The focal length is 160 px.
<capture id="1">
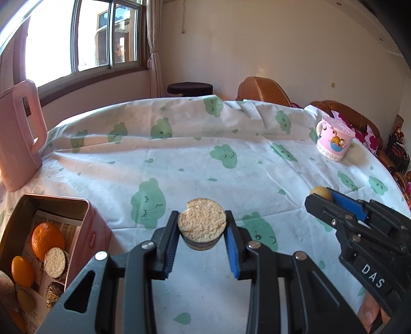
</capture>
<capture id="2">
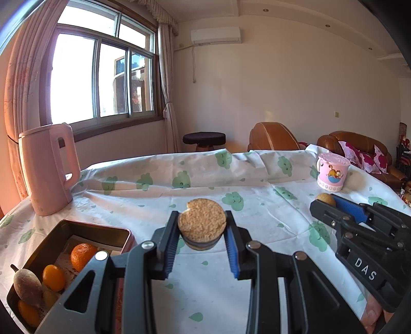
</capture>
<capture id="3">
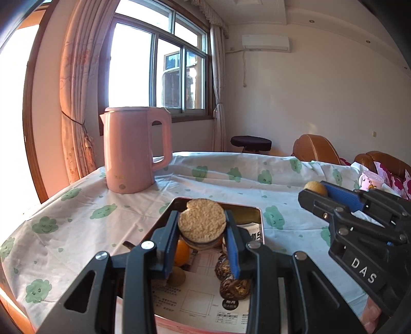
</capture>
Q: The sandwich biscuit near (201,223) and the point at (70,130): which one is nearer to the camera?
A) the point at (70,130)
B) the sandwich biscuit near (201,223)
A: B
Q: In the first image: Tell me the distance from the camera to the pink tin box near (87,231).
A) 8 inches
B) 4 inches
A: B
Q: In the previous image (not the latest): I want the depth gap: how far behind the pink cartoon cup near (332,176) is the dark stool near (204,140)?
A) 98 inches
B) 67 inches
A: B
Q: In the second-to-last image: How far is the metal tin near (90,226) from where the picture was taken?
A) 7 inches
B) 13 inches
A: A
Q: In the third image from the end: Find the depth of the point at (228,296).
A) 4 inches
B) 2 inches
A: A
